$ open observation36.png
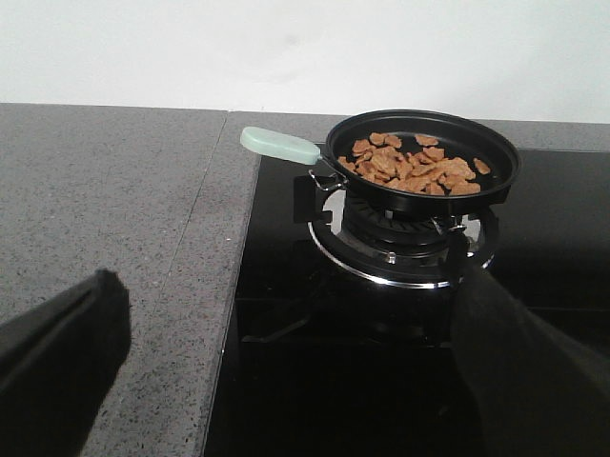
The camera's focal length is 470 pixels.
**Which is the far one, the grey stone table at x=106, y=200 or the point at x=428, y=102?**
Probably the point at x=428, y=102.

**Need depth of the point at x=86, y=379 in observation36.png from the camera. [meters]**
0.082 m, roughly.

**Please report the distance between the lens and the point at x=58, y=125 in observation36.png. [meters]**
The point at x=58, y=125 in observation36.png sits about 0.626 m away.

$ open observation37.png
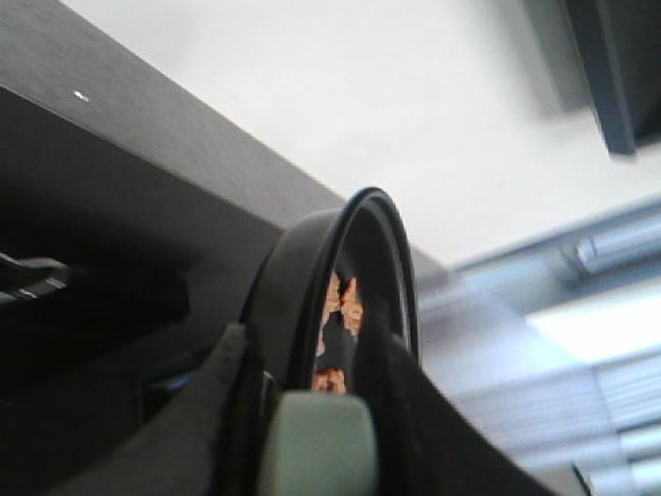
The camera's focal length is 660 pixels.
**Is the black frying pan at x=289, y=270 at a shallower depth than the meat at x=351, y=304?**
Yes.

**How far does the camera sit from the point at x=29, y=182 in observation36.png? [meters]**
About 0.513 m.

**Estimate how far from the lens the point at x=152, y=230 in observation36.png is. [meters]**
It's about 0.449 m away.

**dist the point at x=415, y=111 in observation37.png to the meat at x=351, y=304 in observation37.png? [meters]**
The distance is about 0.485 m.

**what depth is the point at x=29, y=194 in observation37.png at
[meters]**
Somewhere near 0.375 m.

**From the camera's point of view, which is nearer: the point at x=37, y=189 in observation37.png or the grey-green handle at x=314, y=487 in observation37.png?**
The grey-green handle at x=314, y=487 in observation37.png is closer to the camera.

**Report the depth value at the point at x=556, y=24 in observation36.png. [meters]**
Around 0.603 m.

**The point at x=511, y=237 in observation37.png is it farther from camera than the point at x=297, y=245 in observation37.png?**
Yes.

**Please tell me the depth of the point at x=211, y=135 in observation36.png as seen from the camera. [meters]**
Depth: 0.615 m.

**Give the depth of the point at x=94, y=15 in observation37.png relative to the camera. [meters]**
Roughly 0.480 m from the viewpoint.

